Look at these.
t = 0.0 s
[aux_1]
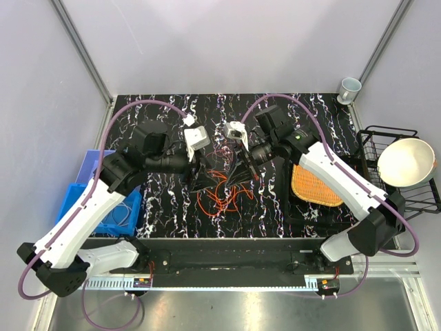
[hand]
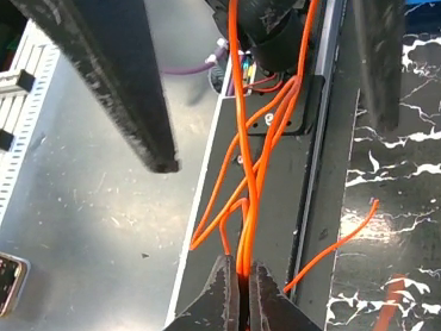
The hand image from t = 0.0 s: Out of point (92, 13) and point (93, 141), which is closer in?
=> Of point (92, 13) and point (93, 141), the shallower in depth is point (92, 13).
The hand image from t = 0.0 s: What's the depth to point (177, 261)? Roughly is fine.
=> The z-distance from the camera to point (177, 261) is 51 cm.
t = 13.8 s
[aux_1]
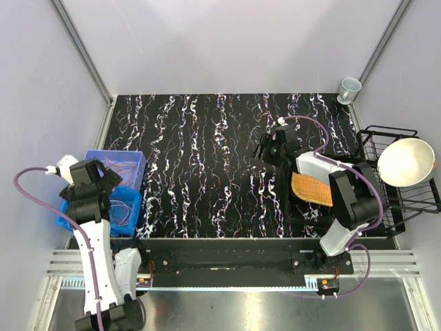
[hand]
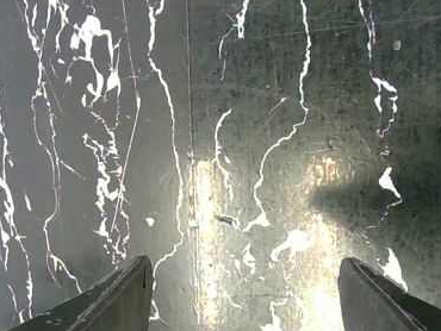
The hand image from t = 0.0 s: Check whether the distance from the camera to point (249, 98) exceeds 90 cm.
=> no
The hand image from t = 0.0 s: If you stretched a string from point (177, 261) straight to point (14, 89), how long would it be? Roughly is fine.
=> The distance of point (177, 261) from point (14, 89) is about 46 cm.
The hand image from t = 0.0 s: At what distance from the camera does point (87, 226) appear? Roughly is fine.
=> Point (87, 226) lies at roughly 60 cm from the camera.
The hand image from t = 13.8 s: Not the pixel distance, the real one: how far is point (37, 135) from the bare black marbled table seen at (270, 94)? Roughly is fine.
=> Taking depth into account, point (37, 135) and the bare black marbled table seen at (270, 94) are 16 cm apart.
